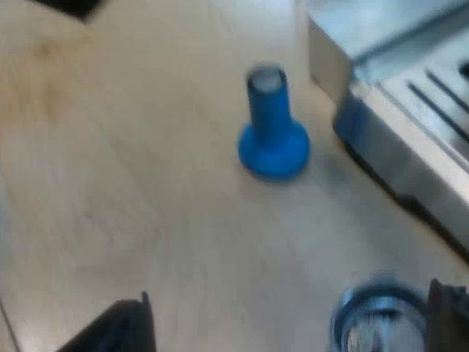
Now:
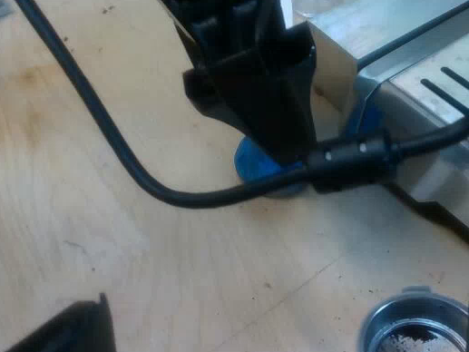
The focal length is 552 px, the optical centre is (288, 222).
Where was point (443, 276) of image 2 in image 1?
[416, 260]
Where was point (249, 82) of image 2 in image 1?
moved
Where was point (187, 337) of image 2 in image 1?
[192, 304]
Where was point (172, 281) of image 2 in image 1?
[180, 255]
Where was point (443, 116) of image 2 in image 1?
[424, 120]
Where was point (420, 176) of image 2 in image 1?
[401, 173]
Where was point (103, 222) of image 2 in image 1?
[118, 198]
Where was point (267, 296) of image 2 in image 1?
[262, 272]
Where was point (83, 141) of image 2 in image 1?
[99, 118]
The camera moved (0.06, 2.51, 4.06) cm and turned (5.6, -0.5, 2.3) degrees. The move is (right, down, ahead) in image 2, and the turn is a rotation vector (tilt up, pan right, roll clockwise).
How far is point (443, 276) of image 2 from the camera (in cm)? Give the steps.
Match in image 1: (416, 260)
Lens distortion: small
Without the rotation = (416, 260) rotated by (-5.6, 0.5, -2.3) degrees = (425, 310)
Disparity in y = 310 − 276 = 34 px
Pixels from centre = 310 − 222 = 88 px
Depth = (focal length × move down − pixels from centre × move ahead) ÷ disparity = (552 × 2.51 − 88 × 4.06) ÷ 34 = (1385.52 − 357.28) ÷ 34 = 1028.24 ÷ 34 = 30.2 cm
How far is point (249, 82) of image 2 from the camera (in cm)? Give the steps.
Match in image 1: it moved, so can't triangulate
Depth by eye ≈ 21.4 cm
